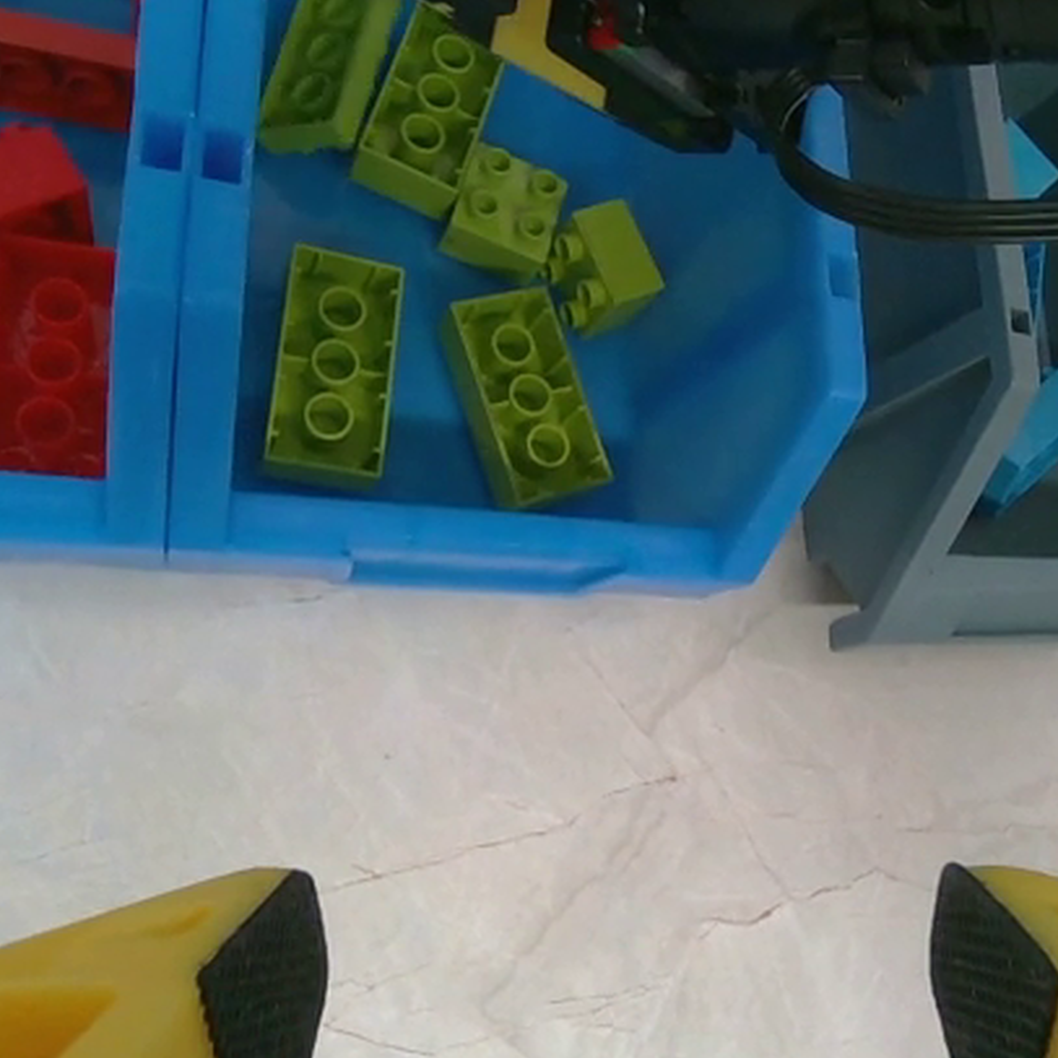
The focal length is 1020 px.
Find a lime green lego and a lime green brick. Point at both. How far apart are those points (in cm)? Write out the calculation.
Lime green lego: pixel (505, 339), depth ≈ 31.1 cm
Lime green brick: pixel (318, 89), depth ≈ 30.2 cm
Gap in the image plane ≈ 9.1 cm
Depth gap = 31.1 − 30.2 = 0.9 cm
Straight-line distance = √(gap in the image plane² + depth gap²) = √(9.1² + 0.9²) = 9.1 cm
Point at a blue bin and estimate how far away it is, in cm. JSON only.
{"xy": [723, 396], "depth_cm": 28.6}
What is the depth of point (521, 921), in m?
0.30
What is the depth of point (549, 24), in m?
0.19
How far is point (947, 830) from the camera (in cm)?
36.1
